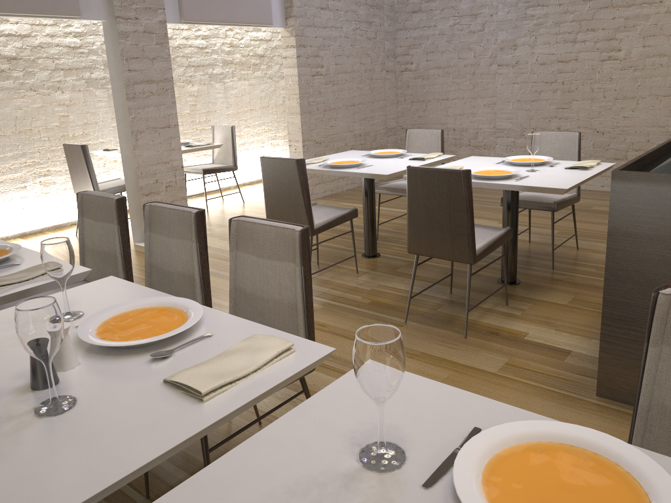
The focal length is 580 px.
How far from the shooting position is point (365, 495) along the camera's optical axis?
2.95 feet

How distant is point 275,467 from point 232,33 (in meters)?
7.25

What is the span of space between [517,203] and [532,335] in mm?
961

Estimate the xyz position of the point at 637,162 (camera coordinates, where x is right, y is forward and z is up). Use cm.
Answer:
(130, 250, 28)

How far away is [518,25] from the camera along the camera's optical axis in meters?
6.68

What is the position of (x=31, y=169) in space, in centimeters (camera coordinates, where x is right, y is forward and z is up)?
(-302, 577, 57)

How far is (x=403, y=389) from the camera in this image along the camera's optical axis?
120 centimetres

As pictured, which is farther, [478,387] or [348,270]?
[348,270]

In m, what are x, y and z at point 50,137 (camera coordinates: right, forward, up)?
(-2.89, 5.87, 0.91)

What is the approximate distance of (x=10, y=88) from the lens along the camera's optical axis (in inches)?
218

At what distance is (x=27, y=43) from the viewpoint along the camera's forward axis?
18.4 ft

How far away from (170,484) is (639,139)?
19.3ft

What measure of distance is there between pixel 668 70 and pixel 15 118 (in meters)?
6.46

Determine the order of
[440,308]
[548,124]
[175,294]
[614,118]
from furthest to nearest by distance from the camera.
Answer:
[548,124] → [614,118] → [440,308] → [175,294]

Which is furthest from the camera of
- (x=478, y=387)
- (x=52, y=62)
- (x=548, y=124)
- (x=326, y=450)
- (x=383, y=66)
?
(x=383, y=66)

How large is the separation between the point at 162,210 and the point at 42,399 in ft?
4.18

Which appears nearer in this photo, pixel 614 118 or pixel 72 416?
pixel 72 416

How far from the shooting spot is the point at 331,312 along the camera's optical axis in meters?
3.54

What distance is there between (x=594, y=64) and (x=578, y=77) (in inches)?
8.1

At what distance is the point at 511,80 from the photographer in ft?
22.6

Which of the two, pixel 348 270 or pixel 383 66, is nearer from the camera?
pixel 348 270

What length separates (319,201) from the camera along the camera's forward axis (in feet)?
22.0

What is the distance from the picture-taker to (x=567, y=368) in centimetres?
275
